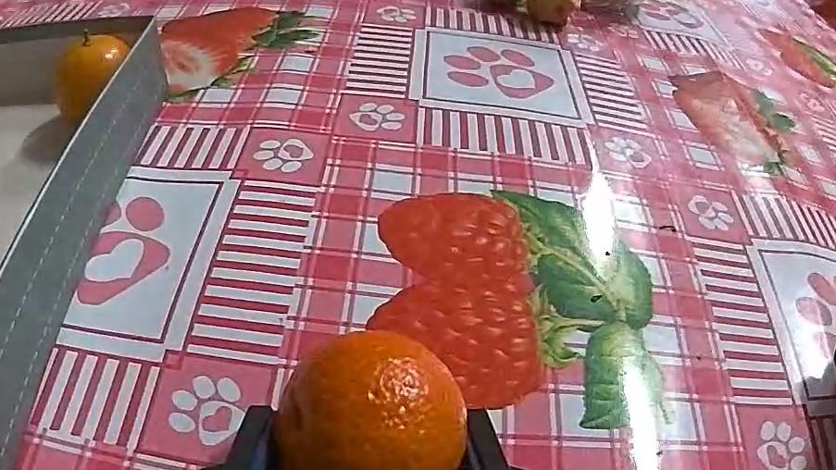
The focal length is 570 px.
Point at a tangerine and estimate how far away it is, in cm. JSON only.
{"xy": [371, 415], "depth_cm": 9.4}
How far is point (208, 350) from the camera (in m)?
0.14
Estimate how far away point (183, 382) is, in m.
0.14
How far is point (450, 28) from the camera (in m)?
0.26
